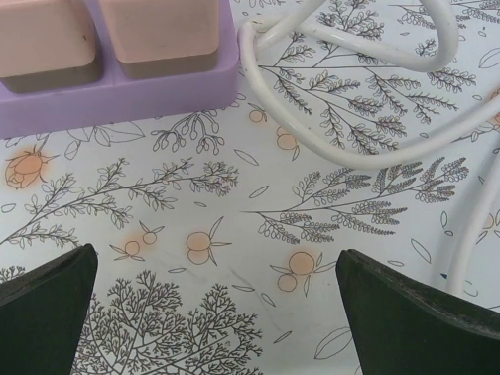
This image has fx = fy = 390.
**Question:** Please report the left/right offset of the plug @ (161,15) from the gripper.
**Answer:** 0.018 metres to the left

**Question:** If we only count the gripper's forward direction, how far is the plug @ (161,15) from the fingertips?
A: 0.089 metres
B: 0.054 metres
**Answer:** B

